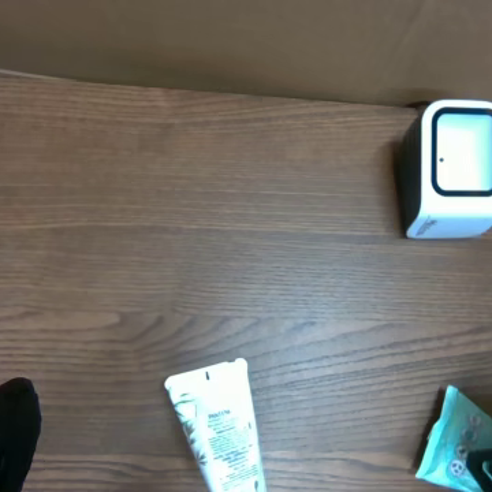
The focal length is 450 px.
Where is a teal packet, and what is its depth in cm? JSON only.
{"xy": [468, 431], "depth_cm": 42.0}
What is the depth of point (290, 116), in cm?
50.7
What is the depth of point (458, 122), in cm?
42.6
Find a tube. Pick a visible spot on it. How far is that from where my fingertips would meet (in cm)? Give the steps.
Where the fingertips would meet: pixel (259, 404), depth: about 9.5 cm
Tube: pixel (209, 391), depth: about 38.4 cm
Forward = object depth - fingertip depth = 38.4 - 9.5 = 28.9 cm
Right of the fingertips: about -4.6 cm
Down from the fingertips: about 9.1 cm
Straight-line distance = sqrt(forward^2 + right^2 + down^2) = sqrt(28.9^2 + (-4.6)^2 + 9.1^2) = 30.6 cm
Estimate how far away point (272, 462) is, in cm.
39.7
